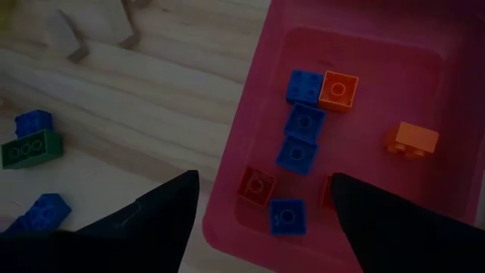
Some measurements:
Input: How long is a straight line from the fingertips to the plain tan wooden block at <68, 42>?
a) 0.359 metres b) 0.615 metres c) 1.054 metres
Output: a) 0.359 metres
Input: How long is a straight line from the fingertips to the blue brick at <286, 209>?
a) 0.137 metres b) 0.202 metres
Output: a) 0.137 metres
Input: How long is a straight line from the fingertips to the green brick at <34, 149>?
a) 0.325 metres b) 0.223 metres
Output: a) 0.325 metres
